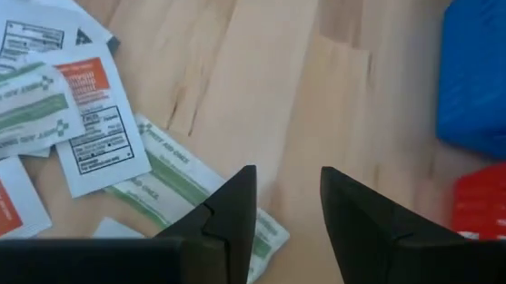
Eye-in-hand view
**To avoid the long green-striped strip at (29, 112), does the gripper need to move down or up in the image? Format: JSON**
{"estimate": "down"}

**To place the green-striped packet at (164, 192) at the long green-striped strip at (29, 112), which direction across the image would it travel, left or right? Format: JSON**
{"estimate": "left"}

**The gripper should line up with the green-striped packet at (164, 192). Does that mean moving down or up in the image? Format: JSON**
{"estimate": "down"}

